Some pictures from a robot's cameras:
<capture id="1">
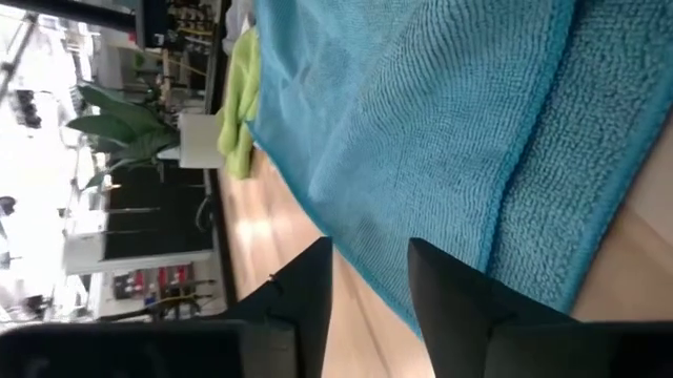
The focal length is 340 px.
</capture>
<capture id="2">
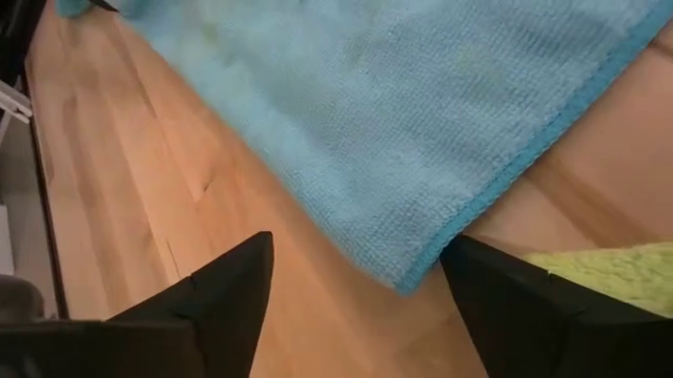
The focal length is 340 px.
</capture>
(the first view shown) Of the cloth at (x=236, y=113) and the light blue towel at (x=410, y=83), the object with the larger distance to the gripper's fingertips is the cloth.
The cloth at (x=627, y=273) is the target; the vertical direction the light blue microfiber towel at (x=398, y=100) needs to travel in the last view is down.
